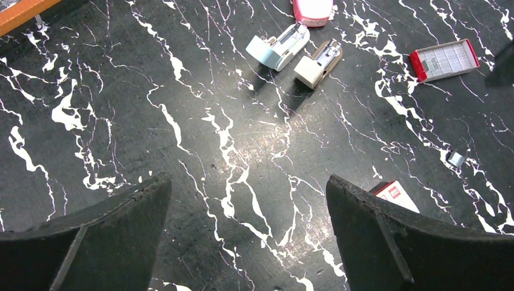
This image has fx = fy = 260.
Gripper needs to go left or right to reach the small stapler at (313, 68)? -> Right, I think.
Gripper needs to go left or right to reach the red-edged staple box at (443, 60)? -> Right, I think.
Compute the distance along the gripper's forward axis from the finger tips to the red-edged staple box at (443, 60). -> Roughly 19.0 cm.
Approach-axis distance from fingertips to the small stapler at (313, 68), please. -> Around 11.0 cm to go.
